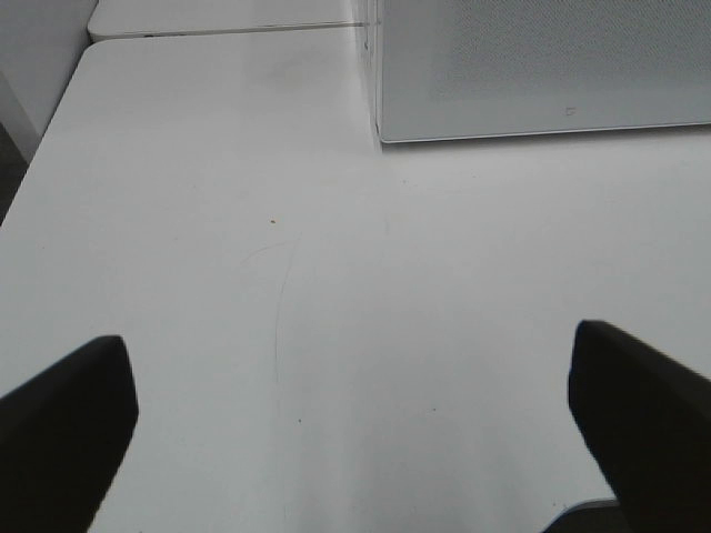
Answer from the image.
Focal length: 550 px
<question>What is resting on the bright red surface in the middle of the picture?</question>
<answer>The surface in the middle is white, not red, and it is bare apart from a few small specks and faint marks.</answer>
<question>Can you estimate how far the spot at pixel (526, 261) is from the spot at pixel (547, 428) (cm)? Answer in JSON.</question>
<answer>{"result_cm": 13.7}</answer>
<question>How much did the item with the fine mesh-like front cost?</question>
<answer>The photo doesn't show what it cost, so I can't tell.</answer>
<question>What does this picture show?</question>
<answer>It shows a mostly empty white surface with a few specks and faint marks, a grey box-like item with a finely patterned front at the top right, and dark gripper fingers at the left and right edges.</answer>
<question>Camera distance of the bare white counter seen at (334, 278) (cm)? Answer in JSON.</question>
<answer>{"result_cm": 44.3}</answer>
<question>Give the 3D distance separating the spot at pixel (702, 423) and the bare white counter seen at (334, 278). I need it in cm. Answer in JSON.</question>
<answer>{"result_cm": 36.8}</answer>
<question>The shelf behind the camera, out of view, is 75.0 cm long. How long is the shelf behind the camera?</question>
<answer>75.0 cm</answer>
